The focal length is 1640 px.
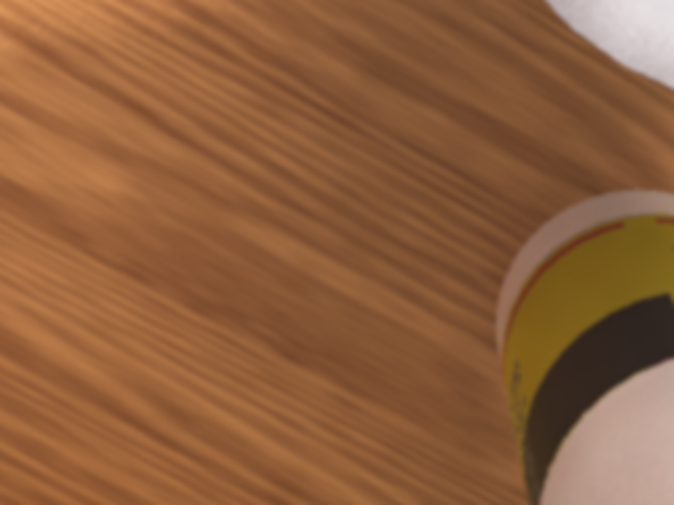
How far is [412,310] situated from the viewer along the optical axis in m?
0.275

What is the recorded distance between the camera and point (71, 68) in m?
0.265

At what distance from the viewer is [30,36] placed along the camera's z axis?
26.3 centimetres

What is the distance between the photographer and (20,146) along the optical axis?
0.881ft

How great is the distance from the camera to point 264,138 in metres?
0.267

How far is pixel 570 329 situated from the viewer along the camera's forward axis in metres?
0.223

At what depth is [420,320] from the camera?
10.84 inches

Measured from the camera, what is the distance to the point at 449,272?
273 millimetres
